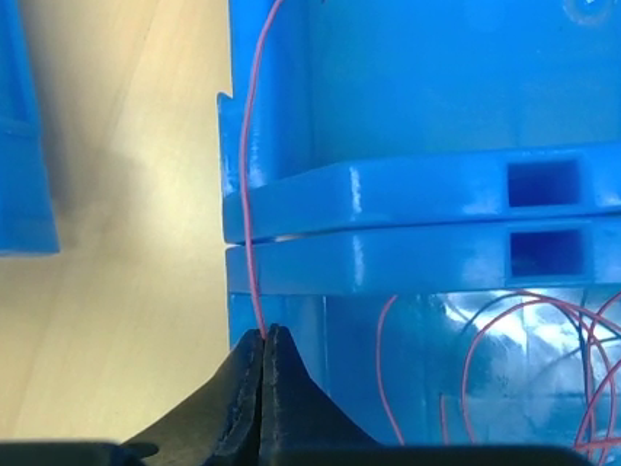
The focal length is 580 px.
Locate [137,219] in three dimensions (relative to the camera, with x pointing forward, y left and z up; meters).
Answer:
(0.218, 0.066, 0.005)

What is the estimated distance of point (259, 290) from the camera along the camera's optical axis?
13.7cm

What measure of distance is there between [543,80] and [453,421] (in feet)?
0.394

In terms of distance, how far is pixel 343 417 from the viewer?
86 mm

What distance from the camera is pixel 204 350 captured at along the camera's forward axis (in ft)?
0.699

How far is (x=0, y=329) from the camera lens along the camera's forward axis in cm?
22.2

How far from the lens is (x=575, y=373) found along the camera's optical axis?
7.65 inches

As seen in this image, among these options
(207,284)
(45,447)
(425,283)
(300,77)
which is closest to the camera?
(45,447)

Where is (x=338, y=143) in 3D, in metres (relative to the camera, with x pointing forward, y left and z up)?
(0.206, -0.010, 0.031)

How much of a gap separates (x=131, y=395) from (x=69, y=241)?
6.5cm

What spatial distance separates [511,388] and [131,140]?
165 millimetres

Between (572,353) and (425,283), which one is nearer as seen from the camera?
(425,283)

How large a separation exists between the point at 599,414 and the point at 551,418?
16mm

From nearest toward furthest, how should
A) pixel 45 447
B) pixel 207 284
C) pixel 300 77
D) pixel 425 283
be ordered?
pixel 45 447, pixel 425 283, pixel 300 77, pixel 207 284

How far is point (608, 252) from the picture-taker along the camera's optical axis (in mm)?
92

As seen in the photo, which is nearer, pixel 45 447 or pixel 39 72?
pixel 45 447

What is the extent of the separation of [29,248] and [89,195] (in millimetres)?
48

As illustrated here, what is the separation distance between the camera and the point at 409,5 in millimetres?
205

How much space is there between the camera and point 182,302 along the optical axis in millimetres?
215

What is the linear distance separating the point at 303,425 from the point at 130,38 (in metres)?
0.185

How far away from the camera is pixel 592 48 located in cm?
19.7

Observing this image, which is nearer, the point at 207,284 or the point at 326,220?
the point at 326,220

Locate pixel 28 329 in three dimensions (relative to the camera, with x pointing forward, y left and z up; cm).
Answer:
(22.1, 11.2, -3.8)
